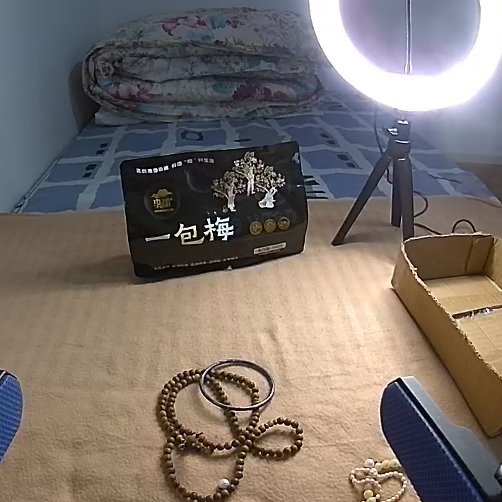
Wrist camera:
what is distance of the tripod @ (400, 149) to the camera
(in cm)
About 52.5 centimeters.
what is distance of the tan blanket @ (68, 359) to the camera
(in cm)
About 44.2 centimeters.
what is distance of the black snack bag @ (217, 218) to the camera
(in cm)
About 55.0 centimeters.
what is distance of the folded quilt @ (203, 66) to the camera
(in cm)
About 117.9 centimeters.
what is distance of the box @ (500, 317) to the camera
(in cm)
About 44.3 centimeters.
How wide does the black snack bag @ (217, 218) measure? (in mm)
About 154 millimeters.
